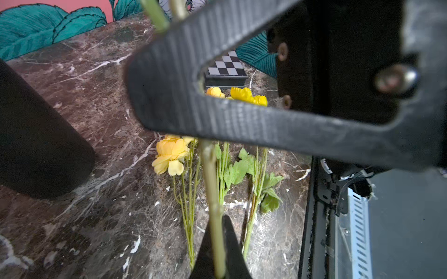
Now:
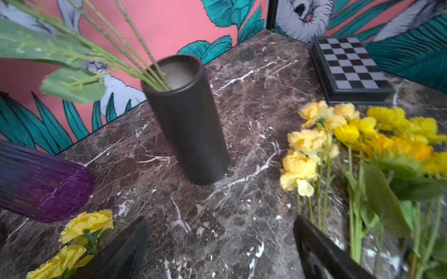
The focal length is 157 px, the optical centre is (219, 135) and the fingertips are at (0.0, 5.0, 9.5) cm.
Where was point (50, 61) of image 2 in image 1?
out of view
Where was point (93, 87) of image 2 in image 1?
out of view
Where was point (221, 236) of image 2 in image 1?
[84, 251]
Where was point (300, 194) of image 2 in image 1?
[171, 174]
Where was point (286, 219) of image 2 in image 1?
[164, 203]
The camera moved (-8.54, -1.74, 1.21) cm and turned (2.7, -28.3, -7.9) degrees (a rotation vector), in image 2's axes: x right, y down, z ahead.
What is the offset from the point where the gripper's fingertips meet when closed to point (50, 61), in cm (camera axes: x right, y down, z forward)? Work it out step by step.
In image 1: out of view, so can't triangulate
Estimated depth: about 11.3 cm
Right of the camera: about -12.3 cm
Down from the camera: about -5.0 cm
Offset = (right, down, depth) - fingertips = (-12.3, -5.0, 11.3) - (0.0, 5.0, 9.5) = (-12.3, -10.0, 1.8) cm
Is that point where the fingertips would close? no
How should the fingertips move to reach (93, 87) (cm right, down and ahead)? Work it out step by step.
In image 1: out of view, so can't triangulate
Estimated depth: about 12.8 cm
Right of the camera: about -10.3 cm
Down from the camera: about -3.7 cm
Offset = (right, down, depth) - fingertips = (-10.3, -3.7, 12.8) - (0.0, 5.0, 9.5) = (-10.3, -8.7, 3.3) cm
Is that point where the fingertips would close? no
